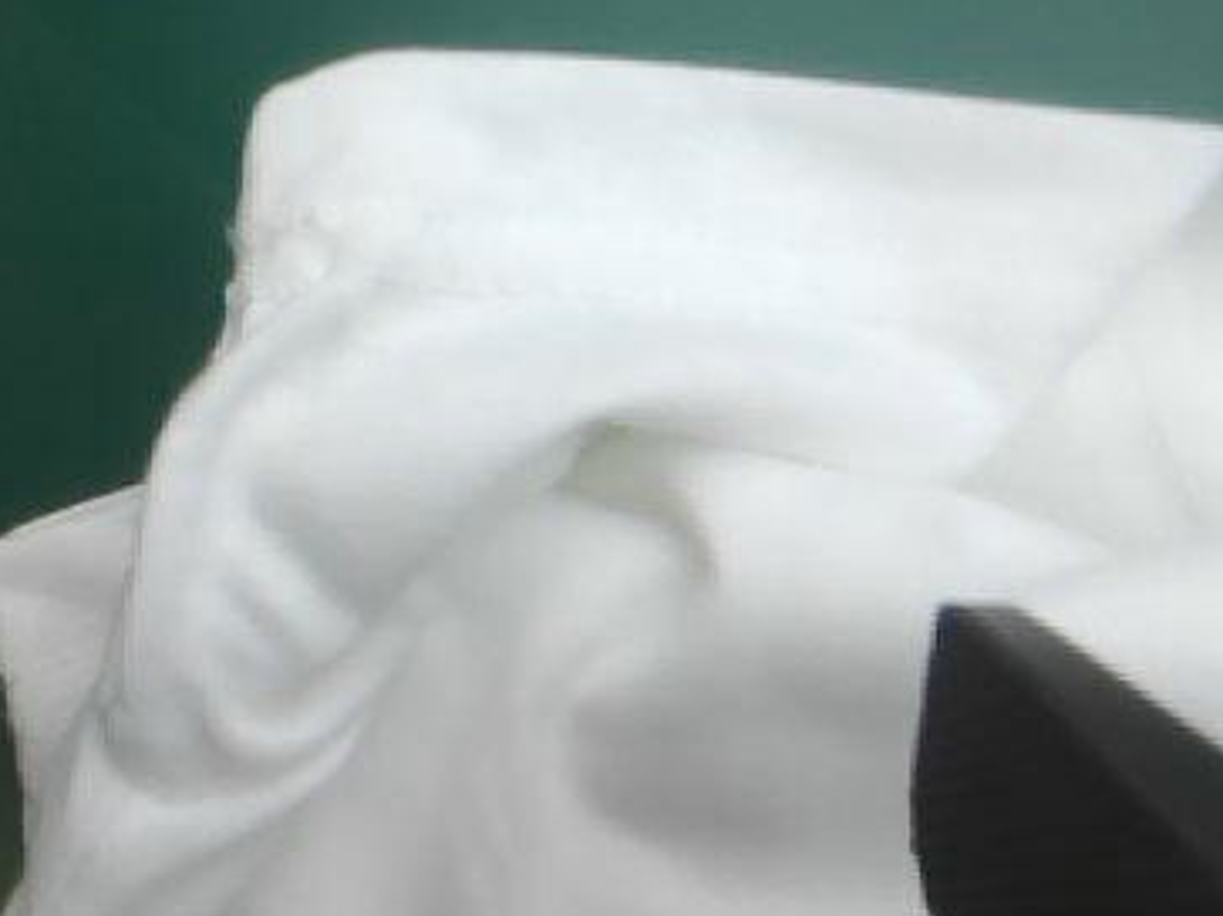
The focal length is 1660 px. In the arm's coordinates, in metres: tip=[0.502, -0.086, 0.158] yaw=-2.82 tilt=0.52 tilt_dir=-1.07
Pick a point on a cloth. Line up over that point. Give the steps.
Cloth: at (594, 267)
Going straight down, the gripper lands at: (477, 658)
Error right in the image ≈ 0.015 m
Error up in the image ≈ 0.041 m
Image right, in the arm's axes = (cos(yaw), sin(yaw)) = (cos(-2.82), sin(-2.82)) = (-0.949, -0.316)
Image up, in the arm's axes = (-sin(yaw), cos(yaw)) = (0.316, -0.949)
Move = error right · image right + error up · image up = 0.015 · (-0.949, -0.316) + 0.041 · (0.316, -0.949) = (-0.001, -0.044) m
Goal = tip + move = (0.502, -0.086) + (-0.001, -0.044) = (0.501, -0.130) m
Length of the move = √((-0.001)² + (-0.044)²) = 0.044 m
Lined up already (within 0.02 m)? 0.044 ≥ 0.02, so no
